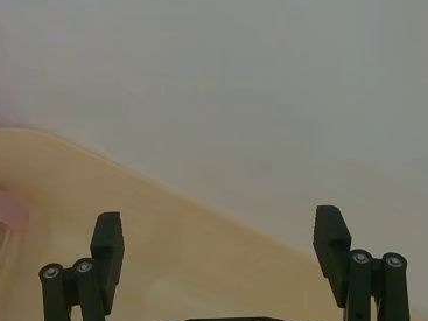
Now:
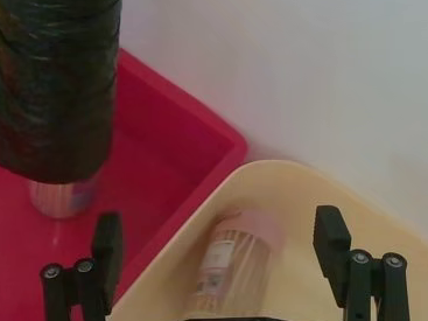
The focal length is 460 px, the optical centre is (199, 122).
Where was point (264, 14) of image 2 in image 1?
out of view
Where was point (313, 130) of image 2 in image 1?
[49, 91]
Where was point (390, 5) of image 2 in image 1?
out of view
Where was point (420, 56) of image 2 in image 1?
out of view
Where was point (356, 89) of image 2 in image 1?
[80, 40]
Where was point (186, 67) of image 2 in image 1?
out of view
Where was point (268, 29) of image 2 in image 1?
out of view
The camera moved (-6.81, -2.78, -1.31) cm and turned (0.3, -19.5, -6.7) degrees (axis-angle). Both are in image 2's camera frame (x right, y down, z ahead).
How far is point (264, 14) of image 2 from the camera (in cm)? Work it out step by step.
Match in image 1: out of view, so can't triangulate
Depth by eye: about 29.8 cm
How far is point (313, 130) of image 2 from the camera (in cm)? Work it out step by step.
Match in image 1: (49, 91)
Lens distortion: small
With the camera's turn undone = (49, 91) rotated by (-0.3, 19.5, 6.7) degrees = (214, 87)
Shift in x = 214 - 313 = -99 px
Pixels from centre = 214 - 199 = 15 px
Depth = (focal length * move right - pixels from centre * move ahead) / shift = (460 * (-6.81) - 15 * (-1.31)) / (-99) = (-3132.6 - (-19.65)) / (-99) = -3112.95 / (-99) = 31.4 cm
